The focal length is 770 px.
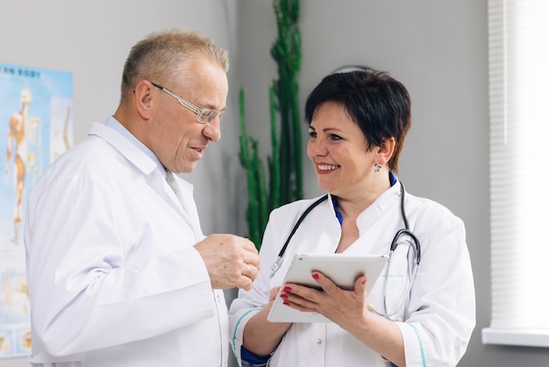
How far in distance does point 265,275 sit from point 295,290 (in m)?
0.33

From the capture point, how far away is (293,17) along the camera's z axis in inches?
148

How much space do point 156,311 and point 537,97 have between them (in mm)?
2169

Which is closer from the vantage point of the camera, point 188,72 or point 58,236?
point 58,236

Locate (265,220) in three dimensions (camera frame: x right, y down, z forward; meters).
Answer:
(-0.04, 0.18, 3.69)

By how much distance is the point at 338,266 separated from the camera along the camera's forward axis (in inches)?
65.1

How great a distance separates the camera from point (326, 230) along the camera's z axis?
2049mm

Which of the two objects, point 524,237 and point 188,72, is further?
point 524,237

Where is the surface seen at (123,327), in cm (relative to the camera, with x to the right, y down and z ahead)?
(-28, 26, 141)

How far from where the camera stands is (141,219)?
5.20 feet

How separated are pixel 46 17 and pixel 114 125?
1296mm

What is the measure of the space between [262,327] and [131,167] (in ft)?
1.80

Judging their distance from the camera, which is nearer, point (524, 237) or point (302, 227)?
point (302, 227)

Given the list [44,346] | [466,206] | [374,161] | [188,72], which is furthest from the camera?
[466,206]

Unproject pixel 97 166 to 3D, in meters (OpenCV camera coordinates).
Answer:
(-0.36, -0.03, 1.55)

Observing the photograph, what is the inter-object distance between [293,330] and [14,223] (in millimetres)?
1196

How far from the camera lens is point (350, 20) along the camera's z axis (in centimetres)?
364

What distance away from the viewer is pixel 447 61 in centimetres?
334

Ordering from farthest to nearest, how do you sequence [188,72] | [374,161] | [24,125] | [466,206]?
[466,206] → [24,125] → [374,161] → [188,72]

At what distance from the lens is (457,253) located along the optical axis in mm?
1894

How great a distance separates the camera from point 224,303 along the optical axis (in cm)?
185

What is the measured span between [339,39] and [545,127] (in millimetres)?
1084

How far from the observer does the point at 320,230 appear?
6.73 feet
